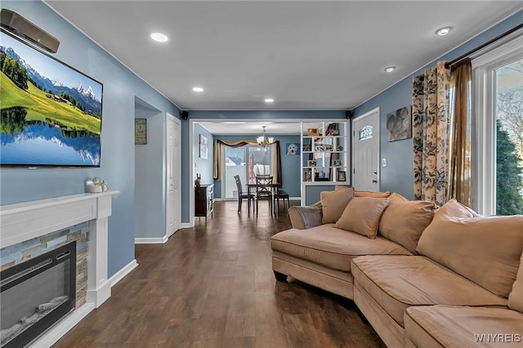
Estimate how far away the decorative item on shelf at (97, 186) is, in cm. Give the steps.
Opposite edges: (84, 185), (107, 185)
True size ≈ 20.0 cm
Size in the image = 107 − 84 = 23 px
Focal length ≈ 270 px
Distance = focal length × true size / size in the image = 270 × 20.0 / 23 = 234.8 cm
